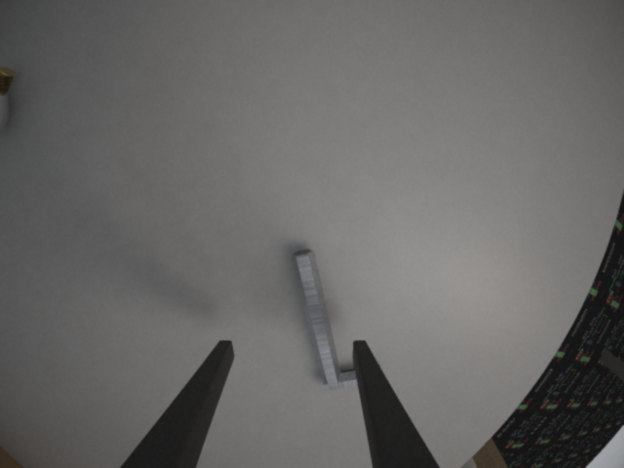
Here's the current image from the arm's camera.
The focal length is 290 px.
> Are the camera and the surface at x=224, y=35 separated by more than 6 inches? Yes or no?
no
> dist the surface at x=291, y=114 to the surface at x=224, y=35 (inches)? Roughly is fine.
I'd say 2 inches.
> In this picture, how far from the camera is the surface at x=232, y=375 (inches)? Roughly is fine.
About 5 inches.
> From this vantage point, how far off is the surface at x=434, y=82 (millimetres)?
Estimated at 105 millimetres.
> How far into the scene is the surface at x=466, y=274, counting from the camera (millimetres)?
That's 125 millimetres.
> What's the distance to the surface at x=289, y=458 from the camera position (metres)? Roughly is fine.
0.16 metres.
